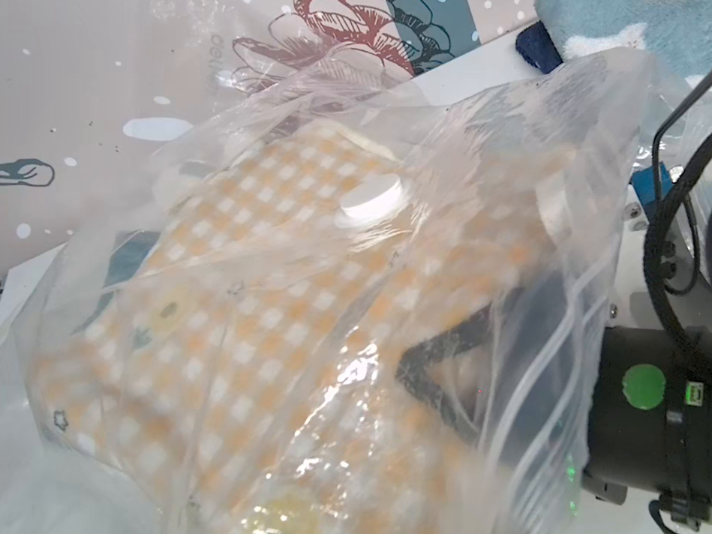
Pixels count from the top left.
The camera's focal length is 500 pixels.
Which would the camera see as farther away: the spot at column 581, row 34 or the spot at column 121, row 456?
the spot at column 581, row 34
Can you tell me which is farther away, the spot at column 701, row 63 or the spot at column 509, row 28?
the spot at column 509, row 28
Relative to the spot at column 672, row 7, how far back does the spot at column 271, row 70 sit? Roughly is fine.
21 centimetres
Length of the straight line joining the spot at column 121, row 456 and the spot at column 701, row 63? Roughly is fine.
47 centimetres
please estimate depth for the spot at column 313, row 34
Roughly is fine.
58 centimetres
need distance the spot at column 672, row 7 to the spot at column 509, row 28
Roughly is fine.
23 centimetres
